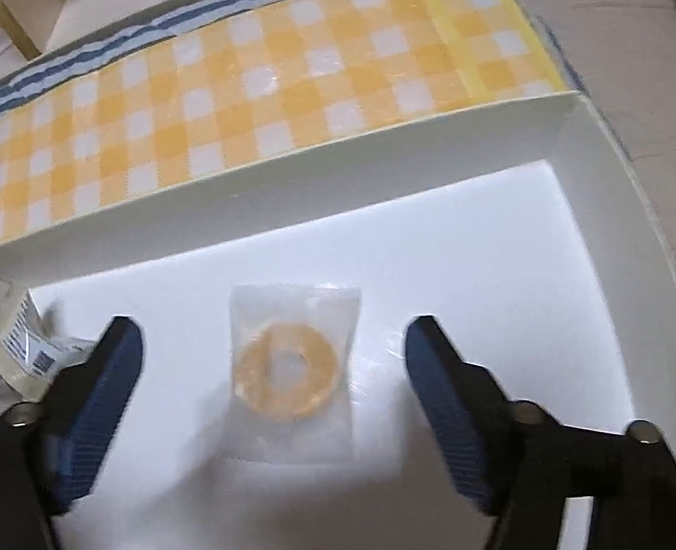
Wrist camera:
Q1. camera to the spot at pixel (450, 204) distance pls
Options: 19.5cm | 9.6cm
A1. 19.5cm

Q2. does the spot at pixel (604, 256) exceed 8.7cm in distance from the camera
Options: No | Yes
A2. Yes

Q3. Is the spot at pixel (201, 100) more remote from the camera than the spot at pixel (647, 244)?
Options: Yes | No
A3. Yes

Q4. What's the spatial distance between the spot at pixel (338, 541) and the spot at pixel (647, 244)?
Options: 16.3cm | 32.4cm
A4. 16.3cm

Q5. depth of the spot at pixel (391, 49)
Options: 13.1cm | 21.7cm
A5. 21.7cm

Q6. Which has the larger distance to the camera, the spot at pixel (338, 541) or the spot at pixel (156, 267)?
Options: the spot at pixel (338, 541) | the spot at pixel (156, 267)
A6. the spot at pixel (156, 267)

